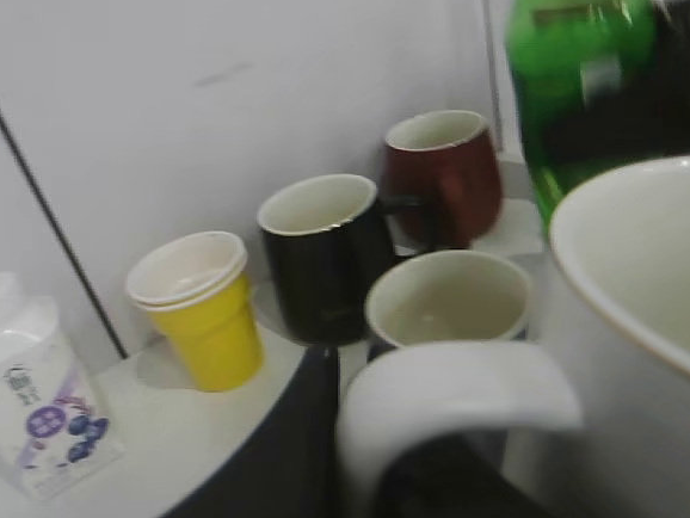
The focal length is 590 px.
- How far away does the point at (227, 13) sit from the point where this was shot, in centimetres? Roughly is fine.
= 40
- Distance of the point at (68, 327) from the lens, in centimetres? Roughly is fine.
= 41
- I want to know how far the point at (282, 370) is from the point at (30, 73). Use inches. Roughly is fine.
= 9
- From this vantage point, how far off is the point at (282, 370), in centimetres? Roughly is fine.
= 39
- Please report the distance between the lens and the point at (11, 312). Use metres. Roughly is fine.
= 0.31
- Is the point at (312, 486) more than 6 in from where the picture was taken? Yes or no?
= no
